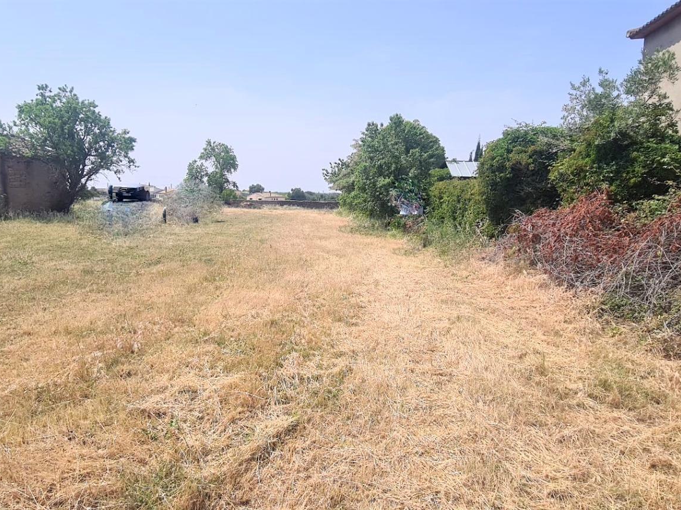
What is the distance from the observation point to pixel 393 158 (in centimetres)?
1624

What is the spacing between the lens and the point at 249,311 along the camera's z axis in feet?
17.5

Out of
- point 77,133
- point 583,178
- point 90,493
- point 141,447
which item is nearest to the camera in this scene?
point 90,493

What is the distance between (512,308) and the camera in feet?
20.1

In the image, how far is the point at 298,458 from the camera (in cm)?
256

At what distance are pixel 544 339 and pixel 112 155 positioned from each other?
21213 mm

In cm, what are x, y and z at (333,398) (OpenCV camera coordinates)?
(-8, 120, 336)

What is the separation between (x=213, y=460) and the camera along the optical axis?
248 cm

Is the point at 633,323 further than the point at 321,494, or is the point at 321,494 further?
the point at 633,323

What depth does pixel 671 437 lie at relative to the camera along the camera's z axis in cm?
305

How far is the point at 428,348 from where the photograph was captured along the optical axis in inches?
179

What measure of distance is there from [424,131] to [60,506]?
19.9 meters

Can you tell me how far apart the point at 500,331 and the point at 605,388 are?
1.49 m

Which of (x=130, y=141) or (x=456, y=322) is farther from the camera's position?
(x=130, y=141)

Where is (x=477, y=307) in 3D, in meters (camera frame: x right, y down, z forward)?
(1.97, 0.78, 6.14)

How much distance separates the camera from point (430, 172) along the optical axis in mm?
15900

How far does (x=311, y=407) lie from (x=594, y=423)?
2.11m

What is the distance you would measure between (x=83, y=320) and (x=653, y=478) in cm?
536

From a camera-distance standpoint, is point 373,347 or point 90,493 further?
point 373,347

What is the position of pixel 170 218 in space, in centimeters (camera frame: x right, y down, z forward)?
(-803, -169, 1803)

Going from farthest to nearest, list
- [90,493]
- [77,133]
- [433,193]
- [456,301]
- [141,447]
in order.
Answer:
[77,133] > [433,193] > [456,301] > [141,447] > [90,493]

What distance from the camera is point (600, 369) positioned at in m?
4.05

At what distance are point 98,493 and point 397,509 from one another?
1.67 metres
